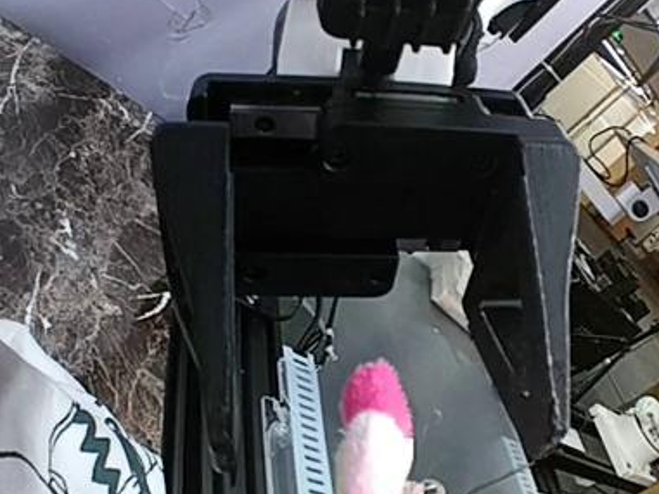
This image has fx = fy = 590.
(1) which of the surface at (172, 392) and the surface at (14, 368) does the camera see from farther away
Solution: The surface at (172, 392).
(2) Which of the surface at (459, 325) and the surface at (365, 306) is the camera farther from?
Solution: The surface at (459, 325).
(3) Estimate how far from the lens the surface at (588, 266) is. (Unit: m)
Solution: 3.703 m.
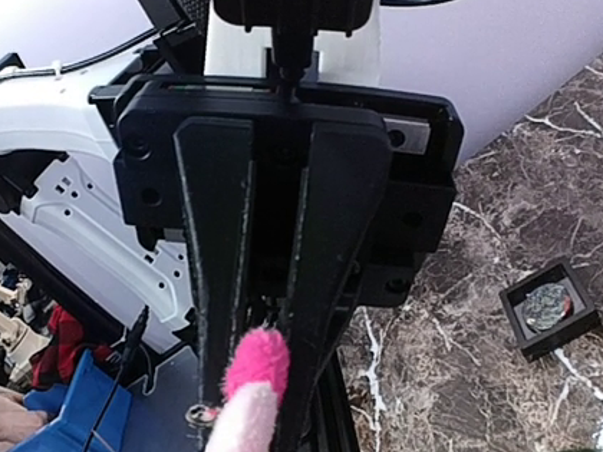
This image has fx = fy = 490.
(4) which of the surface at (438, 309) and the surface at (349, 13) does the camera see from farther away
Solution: The surface at (438, 309).
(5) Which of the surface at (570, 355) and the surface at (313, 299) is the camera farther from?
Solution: The surface at (570, 355).
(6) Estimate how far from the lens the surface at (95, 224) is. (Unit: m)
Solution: 0.412 m.
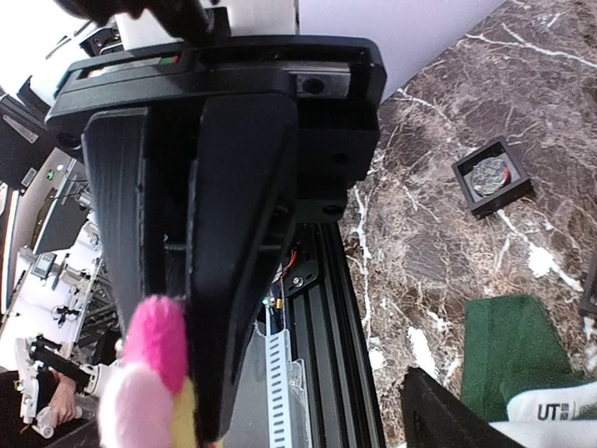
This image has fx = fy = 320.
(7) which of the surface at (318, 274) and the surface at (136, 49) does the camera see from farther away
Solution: The surface at (318, 274).
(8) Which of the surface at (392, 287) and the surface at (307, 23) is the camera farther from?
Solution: The surface at (307, 23).
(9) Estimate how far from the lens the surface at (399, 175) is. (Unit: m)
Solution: 0.402 m.
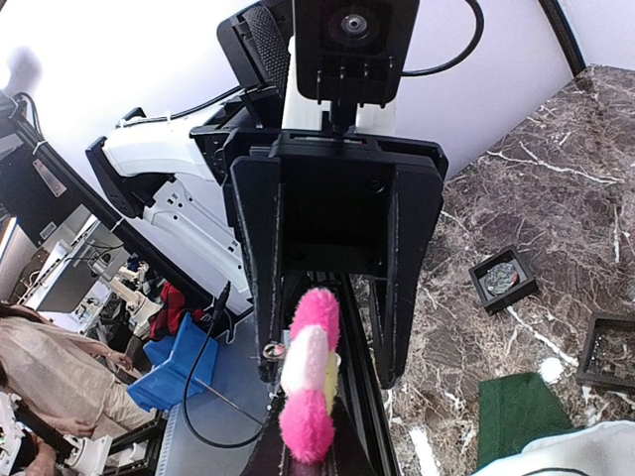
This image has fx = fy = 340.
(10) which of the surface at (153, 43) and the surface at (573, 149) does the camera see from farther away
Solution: The surface at (153, 43).
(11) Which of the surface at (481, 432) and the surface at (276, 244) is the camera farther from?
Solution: The surface at (481, 432).
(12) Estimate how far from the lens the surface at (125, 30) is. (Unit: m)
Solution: 0.477 m.
